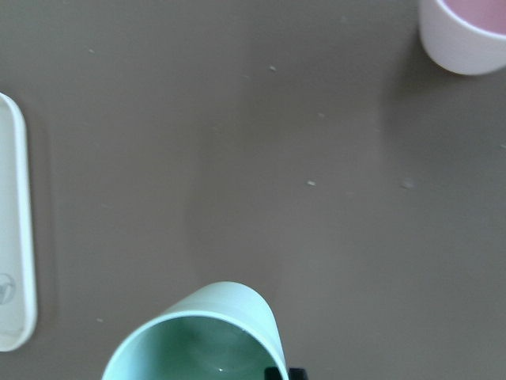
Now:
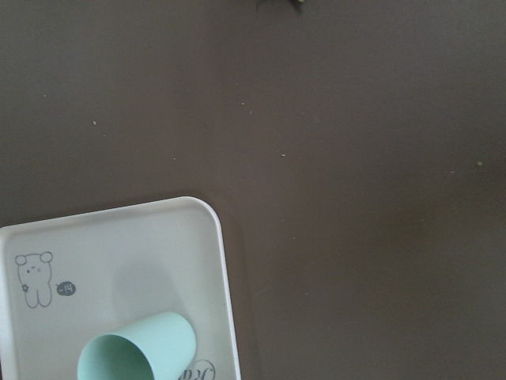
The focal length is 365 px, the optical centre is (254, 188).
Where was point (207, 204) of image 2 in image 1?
[11, 100]
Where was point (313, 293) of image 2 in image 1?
[106, 202]
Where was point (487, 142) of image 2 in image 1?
[283, 41]
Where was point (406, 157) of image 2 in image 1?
[206, 56]
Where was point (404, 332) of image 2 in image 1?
[186, 247]
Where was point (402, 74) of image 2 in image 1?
out of view
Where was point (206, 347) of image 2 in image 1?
[3, 258]
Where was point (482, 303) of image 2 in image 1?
[261, 218]
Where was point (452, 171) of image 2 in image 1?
[247, 73]
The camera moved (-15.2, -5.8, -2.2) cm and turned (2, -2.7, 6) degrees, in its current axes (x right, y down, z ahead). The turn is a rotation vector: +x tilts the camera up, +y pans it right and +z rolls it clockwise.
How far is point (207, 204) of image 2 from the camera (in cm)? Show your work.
Same point in image 1: (11, 100)
Lens distortion: small
Corrected for the turn = (11, 100) rotated by (-2, 2.7, -6) degrees = (30, 140)
Shift in x = 30 - 207 = -177 px
Pixels from centre = 30 - 254 = -224 px
Depth = (focal length * move right - pixels from centre * move ahead) / shift = (365 * (-15.2) - (-224) * (-2.2)) / (-177) = (-5548 - 492.8) / (-177) = -6040.8 / (-177) = 34.1 cm
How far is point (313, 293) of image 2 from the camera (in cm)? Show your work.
Same point in image 1: (106, 202)
Lens distortion: small
Corrected for the turn = (106, 202) rotated by (-2, 2.7, -6) degrees = (128, 229)
Shift in x = 128 - 313 = -185 px
Pixels from centre = 128 - 254 = -126 px
Depth = (focal length * move right - pixels from centre * move ahead) / shift = (365 * (-15.2) - (-126) * (-2.2)) / (-185) = (-5548 - 277.2) / (-185) = -5825.2 / (-185) = 31.5 cm
